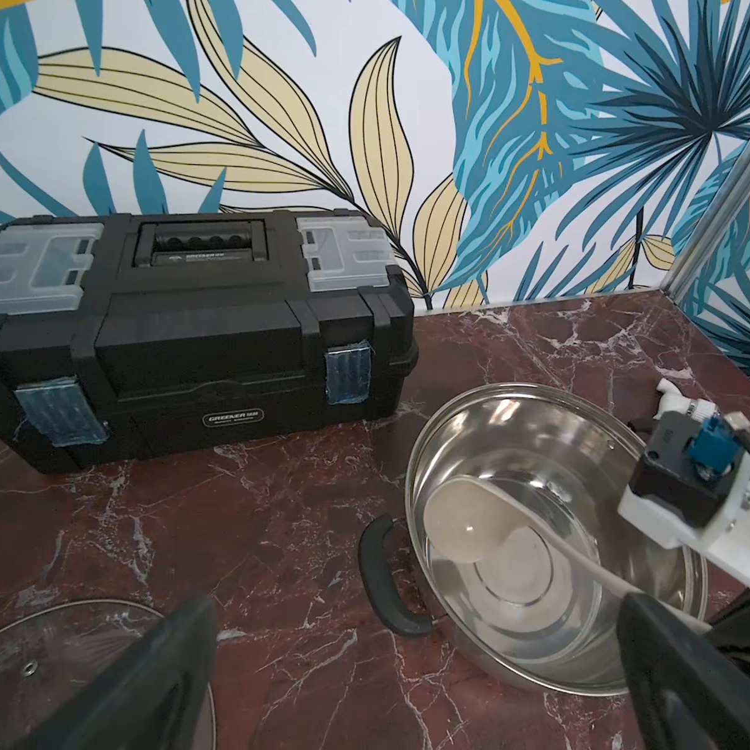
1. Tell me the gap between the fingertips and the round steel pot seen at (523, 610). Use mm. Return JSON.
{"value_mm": 381}
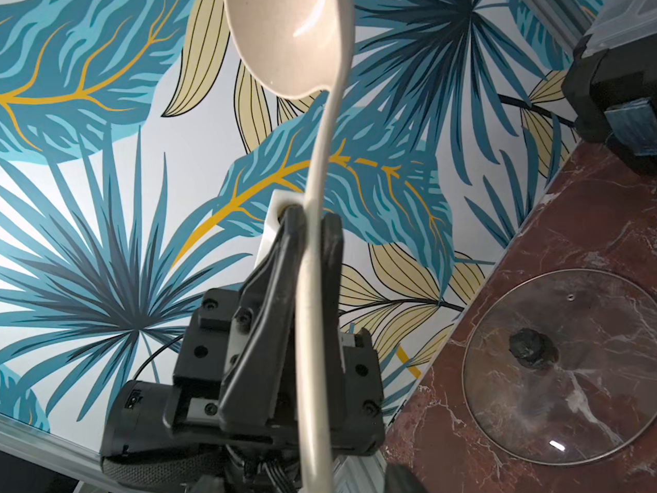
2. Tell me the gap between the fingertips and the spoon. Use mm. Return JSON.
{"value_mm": 197}
